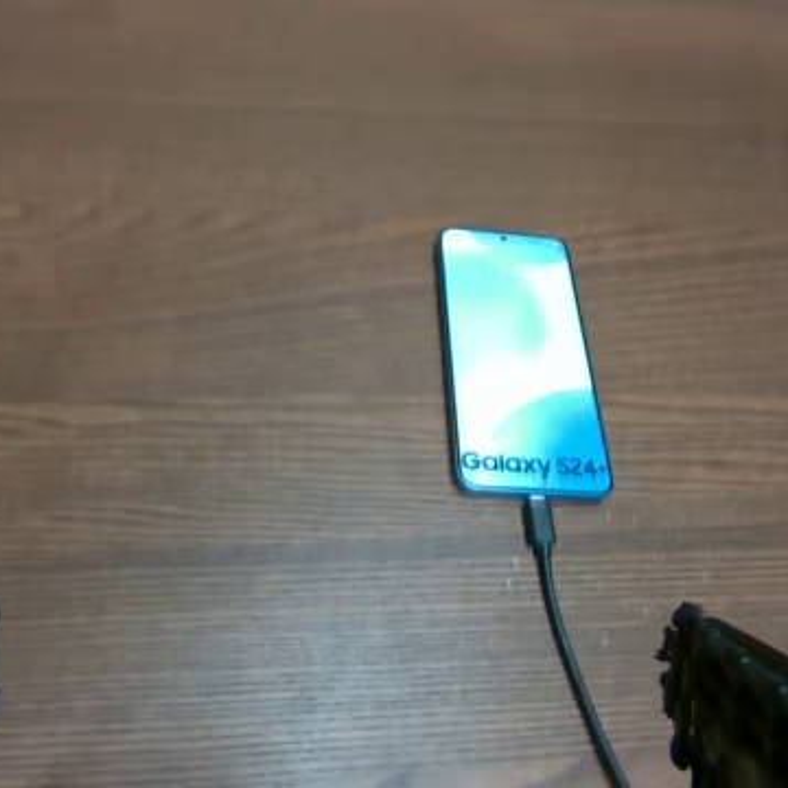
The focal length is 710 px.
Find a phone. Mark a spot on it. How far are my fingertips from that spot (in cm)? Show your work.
Where the fingertips would meet: at (329, 647), depth ≈ 9.5 cm
Phone: at (522, 392), depth ≈ 35.1 cm
Ahead = object depth − fingertip depth = 35.1 − 9.5 = 25.6 cm
Right of the fingertips ≈ 9.2 cm
Down from the fingertips ≈ -3.5 cm
Total distance = √(ahead² + right² + down²) = √(25.6² + 9.2² + (-3.5)²) = 27.4 cm
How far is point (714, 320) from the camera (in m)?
0.401
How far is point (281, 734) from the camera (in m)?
0.269
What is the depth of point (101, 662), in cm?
27.3
